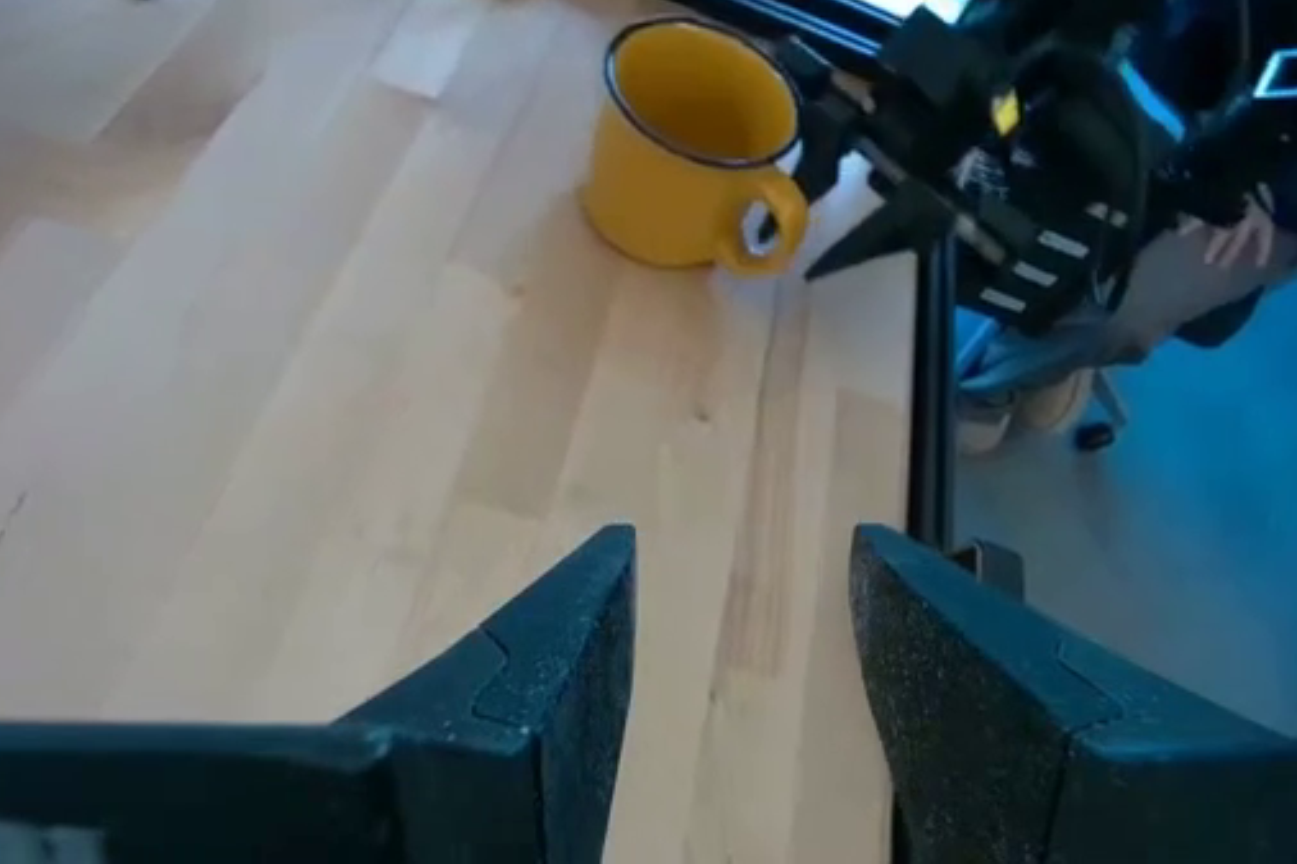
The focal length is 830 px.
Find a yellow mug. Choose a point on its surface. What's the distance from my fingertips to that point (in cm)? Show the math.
Where the fingertips would meet: at (740, 556), depth ~ 11.0 cm
Yellow mug: at (698, 116), depth ~ 49.8 cm
Forward = object depth - fingertip depth = 49.8 - 11.0 = 38.8 cm
Right of the fingertips ~ 1.1 cm
Down from the fingertips ~ -19.6 cm
Straight-line distance = sqrt(forward**2 + right**2 + down**2) = sqrt(38.8**2 + 1.1**2 + (-19.6)**2) = 43.5 cm
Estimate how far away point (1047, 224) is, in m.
0.727
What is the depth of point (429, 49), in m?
0.535
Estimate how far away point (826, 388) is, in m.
0.494
